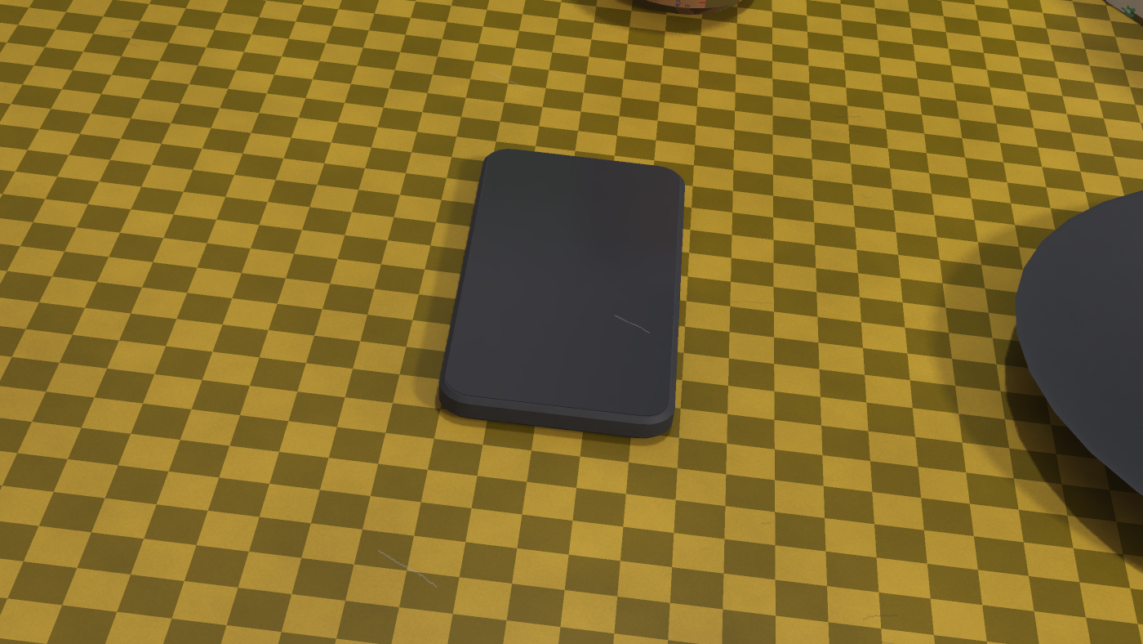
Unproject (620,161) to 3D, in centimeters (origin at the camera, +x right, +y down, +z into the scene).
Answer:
(1.7, -5.6, 73.1)

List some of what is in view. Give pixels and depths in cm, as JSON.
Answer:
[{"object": "phone", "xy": [569, 296], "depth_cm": 66.1}]

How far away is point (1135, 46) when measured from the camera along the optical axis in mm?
860

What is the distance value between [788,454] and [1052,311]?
10.8 cm

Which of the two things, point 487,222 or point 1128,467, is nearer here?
point 1128,467

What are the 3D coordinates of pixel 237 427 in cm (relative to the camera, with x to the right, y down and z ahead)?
(-9.7, 3.1, 60.6)

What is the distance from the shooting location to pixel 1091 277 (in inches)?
27.06

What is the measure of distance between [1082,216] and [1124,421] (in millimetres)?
102

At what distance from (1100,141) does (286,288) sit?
32.4cm

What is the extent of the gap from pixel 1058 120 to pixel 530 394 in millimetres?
289

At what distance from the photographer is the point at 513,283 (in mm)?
664

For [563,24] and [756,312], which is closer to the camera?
[756,312]

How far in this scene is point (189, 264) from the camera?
67.0 cm

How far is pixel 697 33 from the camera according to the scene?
83.3 centimetres

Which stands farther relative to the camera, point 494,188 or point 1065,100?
point 1065,100

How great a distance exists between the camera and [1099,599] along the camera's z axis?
1.904ft

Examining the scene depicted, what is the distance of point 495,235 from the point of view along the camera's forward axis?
685 millimetres

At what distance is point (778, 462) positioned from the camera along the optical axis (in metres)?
0.62
